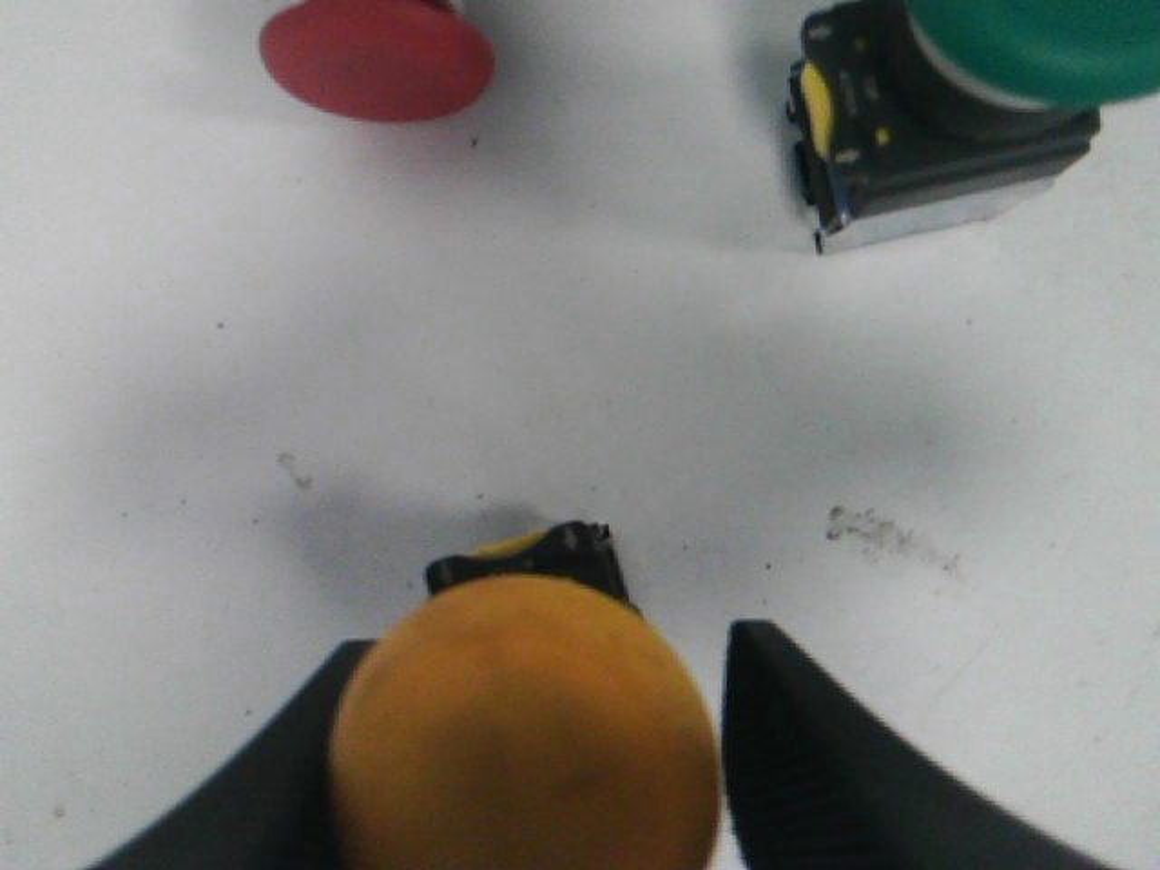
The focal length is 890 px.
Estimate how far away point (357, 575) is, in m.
0.16
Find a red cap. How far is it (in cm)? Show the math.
Pixel: (359, 58)
Edges: (263, 60), (493, 60)
Apparent span = 493 - 263 = 230 px
Physical span ≈ 3.6 cm
Distance from the camera = focal length · physical span / apparent span = 890 · 3.6 / 230 = 13.9 cm
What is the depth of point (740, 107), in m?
0.16
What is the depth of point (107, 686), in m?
0.16
